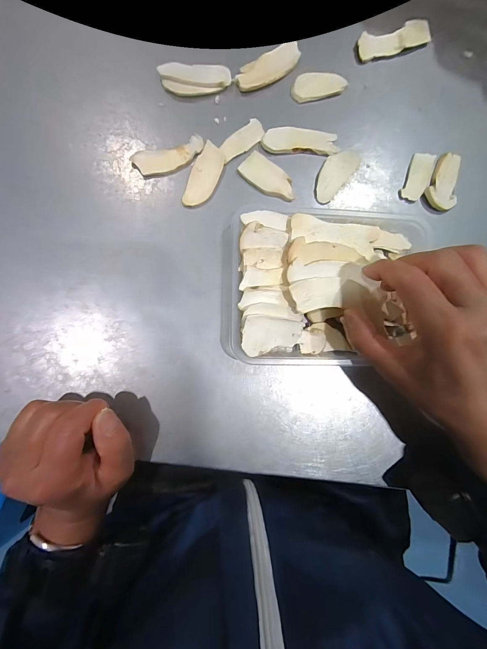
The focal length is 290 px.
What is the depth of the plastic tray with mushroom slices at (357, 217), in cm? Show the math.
Opposite edges: (222, 241), (431, 241)
True size ≈ 18.2 cm
Apparent size = 431 − 222 = 209 px
Depth = focal length × true size ÷ apparent size = 290 × 18.2 ÷ 209 = 25.3 cm
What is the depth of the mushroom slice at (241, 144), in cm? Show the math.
Opposite edges: (223, 155), (261, 125)
True size ≈ 4.5 cm
Apparent size = √((261 − 223)² + (155 − 125)²) = 48 px
Depth = focal length × true size ÷ apparent size = 290 × 4.5 ÷ 48 = 27.2 cm
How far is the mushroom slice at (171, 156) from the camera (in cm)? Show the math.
Opposite edges: (131, 166), (203, 145)
True size ≈ 6.7 cm
Apparent size = √((203 − 131)² + (166 − 145)²) = 75 px
Depth = focal length × true size ÷ apparent size = 290 × 6.7 ÷ 75 = 25.9 cm
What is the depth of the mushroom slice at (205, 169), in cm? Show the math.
Opposite edges: (213, 144), (189, 207)
True size ≈ 6.1 cm
Apparent size = √((213 − 189)² + (207 − 144)²) = 67 px
Depth = focal length × true size ÷ apparent size = 290 × 6.1 ÷ 67 = 26.4 cm
